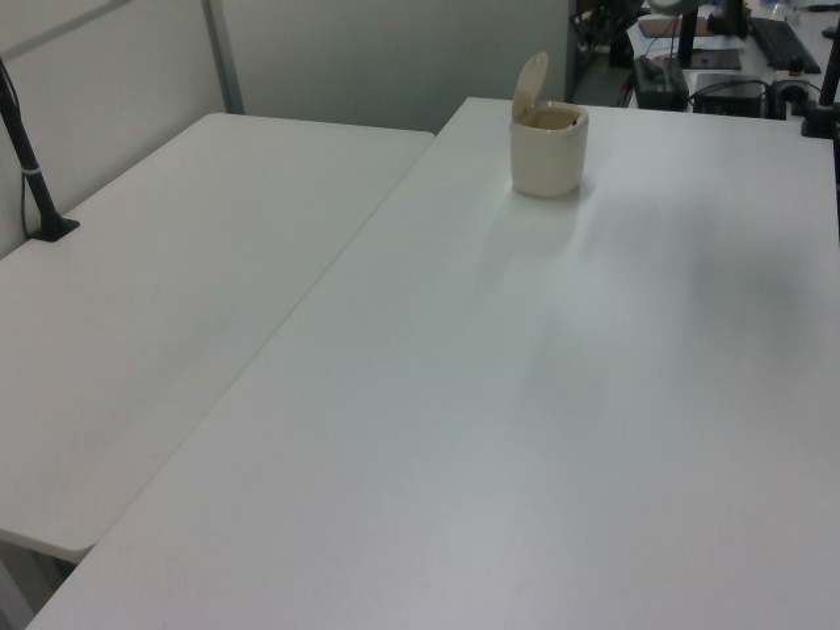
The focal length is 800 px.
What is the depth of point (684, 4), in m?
1.031
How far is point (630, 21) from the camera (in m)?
1.291
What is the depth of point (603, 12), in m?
1.232
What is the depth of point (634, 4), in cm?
120.2
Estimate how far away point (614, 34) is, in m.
1.304
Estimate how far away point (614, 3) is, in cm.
120.3
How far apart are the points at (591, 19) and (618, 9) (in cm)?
4.7
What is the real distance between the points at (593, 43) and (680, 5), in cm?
27.5
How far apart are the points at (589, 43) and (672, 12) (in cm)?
25.5
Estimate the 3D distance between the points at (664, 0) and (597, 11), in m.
0.207
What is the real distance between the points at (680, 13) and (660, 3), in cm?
3.0
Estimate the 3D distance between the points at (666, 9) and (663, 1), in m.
0.014
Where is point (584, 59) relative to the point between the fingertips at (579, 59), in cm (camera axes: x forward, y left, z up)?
-0.7, -0.7, -0.2
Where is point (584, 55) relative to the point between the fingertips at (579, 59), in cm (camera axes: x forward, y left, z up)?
-2.5, -0.4, -0.1
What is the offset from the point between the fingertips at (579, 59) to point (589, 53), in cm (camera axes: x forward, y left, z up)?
-2.2, -1.3, 0.4
